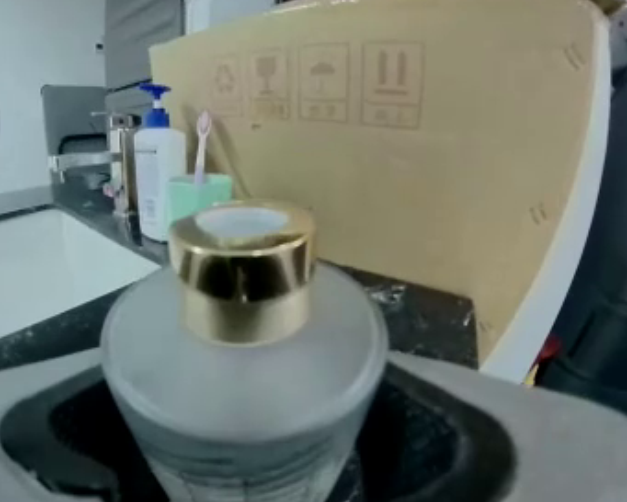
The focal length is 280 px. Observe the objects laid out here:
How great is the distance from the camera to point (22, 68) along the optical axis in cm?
104.6

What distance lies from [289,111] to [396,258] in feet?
0.60

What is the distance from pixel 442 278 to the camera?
0.27 m

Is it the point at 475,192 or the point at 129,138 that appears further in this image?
the point at 129,138

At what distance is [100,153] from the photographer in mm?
333

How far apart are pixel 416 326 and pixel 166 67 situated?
429 mm

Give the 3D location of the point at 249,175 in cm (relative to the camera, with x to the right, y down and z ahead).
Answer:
(-7.6, -9.0, 31.8)

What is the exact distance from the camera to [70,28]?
4.052 ft

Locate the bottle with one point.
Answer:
(243, 381)

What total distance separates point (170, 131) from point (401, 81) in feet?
0.85

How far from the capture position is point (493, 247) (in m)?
0.24

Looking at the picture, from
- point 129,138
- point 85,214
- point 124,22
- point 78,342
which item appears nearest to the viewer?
point 78,342

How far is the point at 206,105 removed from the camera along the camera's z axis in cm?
29.4

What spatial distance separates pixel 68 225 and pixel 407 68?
2.048 ft

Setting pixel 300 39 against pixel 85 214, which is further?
pixel 85 214

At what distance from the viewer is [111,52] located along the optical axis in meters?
0.68

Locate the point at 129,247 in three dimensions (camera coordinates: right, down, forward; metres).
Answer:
(-0.247, 0.002, 0.325)

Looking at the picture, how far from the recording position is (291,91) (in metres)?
0.24
